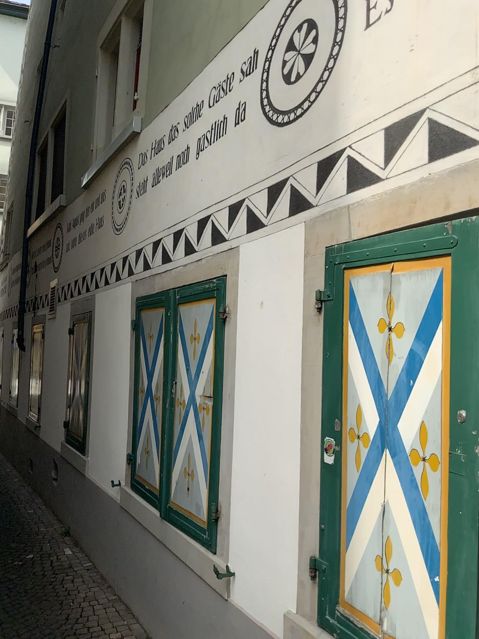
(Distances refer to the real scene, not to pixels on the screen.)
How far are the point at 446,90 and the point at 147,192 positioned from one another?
9.56 ft

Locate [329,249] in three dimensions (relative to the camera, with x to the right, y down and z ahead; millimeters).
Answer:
(375, -260, 2197)

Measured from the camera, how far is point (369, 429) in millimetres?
1925

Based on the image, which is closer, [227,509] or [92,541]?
[227,509]

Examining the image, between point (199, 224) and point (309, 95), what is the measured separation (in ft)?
3.71

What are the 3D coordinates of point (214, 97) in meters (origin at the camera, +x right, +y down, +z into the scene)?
(-0.15, -1.36, 3.37)

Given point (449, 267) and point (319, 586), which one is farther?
point (319, 586)

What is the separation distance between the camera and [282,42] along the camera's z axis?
8.78 feet

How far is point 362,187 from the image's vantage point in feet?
6.74

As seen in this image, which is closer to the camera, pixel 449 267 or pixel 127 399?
pixel 449 267

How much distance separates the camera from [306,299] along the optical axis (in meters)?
2.27

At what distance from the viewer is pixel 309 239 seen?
7.57 feet

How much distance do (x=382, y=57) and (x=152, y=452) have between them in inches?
111

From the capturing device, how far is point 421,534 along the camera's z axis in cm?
168

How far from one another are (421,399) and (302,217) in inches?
39.6

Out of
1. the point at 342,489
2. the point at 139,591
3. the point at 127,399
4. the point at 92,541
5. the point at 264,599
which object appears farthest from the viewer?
the point at 92,541

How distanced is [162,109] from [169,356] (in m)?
2.04

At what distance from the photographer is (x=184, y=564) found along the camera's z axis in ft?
10.3

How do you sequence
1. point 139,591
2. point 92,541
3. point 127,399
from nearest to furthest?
1. point 139,591
2. point 127,399
3. point 92,541

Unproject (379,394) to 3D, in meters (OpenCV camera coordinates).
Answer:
(0.50, 0.29, 1.89)

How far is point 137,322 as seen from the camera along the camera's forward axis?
4285 millimetres

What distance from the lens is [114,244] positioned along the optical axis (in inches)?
193

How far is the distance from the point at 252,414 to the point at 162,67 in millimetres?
3259
